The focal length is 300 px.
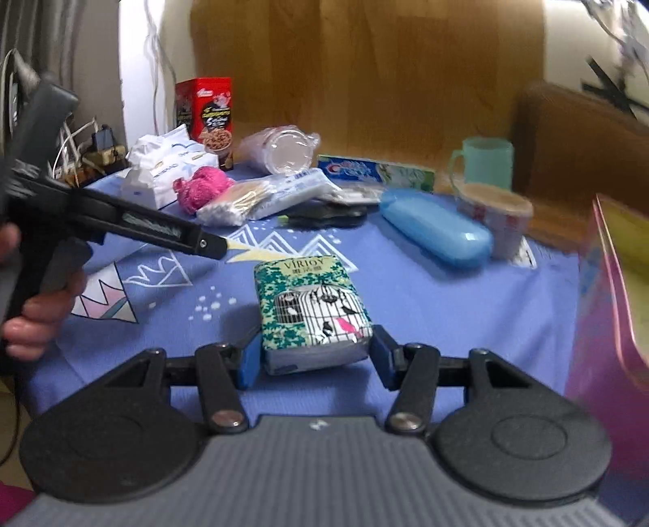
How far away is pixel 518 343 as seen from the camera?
16.0 cm

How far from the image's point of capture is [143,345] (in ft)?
0.572

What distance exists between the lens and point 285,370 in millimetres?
125

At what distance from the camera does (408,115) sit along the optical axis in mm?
487

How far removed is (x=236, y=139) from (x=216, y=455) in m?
0.729

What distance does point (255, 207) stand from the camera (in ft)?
1.099

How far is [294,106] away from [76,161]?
1.911 feet

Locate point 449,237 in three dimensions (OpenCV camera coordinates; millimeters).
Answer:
(116, -19, 246)

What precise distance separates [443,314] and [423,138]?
0.406 m

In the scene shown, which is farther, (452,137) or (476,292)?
(452,137)

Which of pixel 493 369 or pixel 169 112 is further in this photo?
pixel 169 112

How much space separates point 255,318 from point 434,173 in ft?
1.248

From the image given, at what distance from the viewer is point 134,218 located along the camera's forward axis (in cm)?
14.8

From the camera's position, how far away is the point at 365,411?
0.135m

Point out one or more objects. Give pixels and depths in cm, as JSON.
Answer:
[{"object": "cotton swab pack", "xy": [248, 200], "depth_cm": 31.6}, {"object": "teal mug", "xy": [485, 162], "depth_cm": 36.6}, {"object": "blue tablecloth", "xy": [426, 300], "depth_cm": 21.4}, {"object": "red snack box", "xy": [209, 117], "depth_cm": 49.0}, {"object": "paper cup", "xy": [497, 215], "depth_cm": 24.6}, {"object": "toothpaste box", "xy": [377, 170], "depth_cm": 47.8}]

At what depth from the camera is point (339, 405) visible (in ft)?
0.467

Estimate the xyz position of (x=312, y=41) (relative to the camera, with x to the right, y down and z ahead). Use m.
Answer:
(-0.006, -0.428, 0.486)

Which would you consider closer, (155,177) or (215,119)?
(155,177)
